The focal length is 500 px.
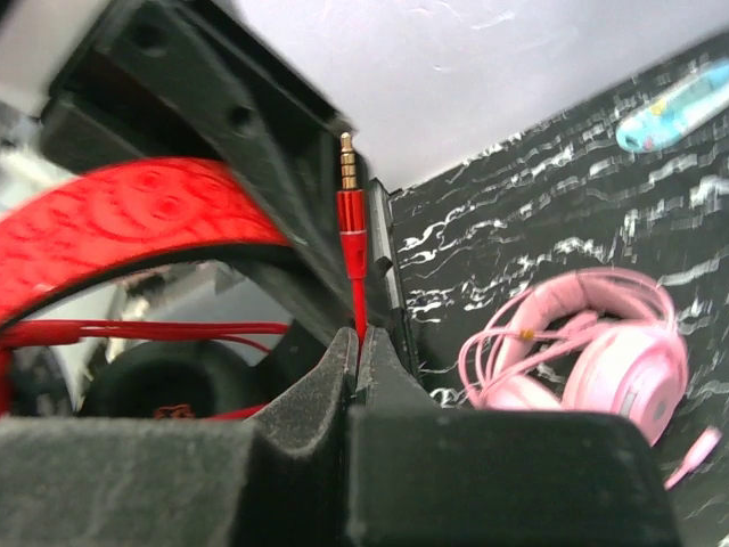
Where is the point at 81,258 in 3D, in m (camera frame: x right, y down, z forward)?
(-0.078, -0.004, 0.140)

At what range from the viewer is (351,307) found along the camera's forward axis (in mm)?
161

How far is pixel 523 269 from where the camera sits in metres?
0.565

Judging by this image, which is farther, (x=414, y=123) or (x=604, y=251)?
(x=414, y=123)

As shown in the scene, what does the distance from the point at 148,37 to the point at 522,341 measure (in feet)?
1.320

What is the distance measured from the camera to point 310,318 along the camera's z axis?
0.167m

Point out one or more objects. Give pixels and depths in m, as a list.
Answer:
- plug [351, 217]: 0.141 m

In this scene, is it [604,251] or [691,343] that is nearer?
[691,343]

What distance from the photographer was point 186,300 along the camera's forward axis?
0.951 m

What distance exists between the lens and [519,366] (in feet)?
1.314

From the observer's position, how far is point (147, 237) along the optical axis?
14.3cm

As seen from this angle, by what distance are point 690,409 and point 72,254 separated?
439 mm

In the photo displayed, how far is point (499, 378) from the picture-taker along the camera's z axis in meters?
0.406

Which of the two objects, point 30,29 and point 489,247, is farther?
point 489,247

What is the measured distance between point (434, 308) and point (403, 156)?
0.319m

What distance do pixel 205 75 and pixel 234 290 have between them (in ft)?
2.491

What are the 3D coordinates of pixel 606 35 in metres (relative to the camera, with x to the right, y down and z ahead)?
(0.348, -0.342, 0.691)

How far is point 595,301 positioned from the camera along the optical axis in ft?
1.523
